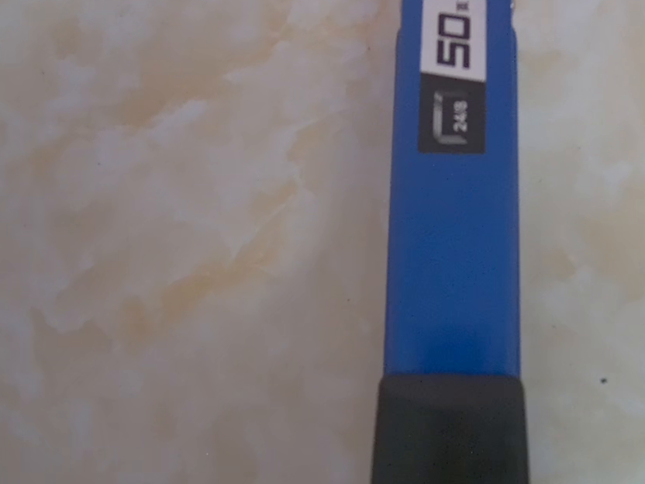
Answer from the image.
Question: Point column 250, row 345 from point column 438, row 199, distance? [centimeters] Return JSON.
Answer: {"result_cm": 7.3}

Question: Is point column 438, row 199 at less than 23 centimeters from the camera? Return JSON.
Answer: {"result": true}

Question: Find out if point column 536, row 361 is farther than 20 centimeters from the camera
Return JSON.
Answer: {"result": false}

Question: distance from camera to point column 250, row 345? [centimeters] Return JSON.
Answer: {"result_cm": 14.8}

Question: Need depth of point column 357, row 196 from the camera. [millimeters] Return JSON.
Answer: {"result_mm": 144}

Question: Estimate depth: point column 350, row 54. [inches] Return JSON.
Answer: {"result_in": 5.9}

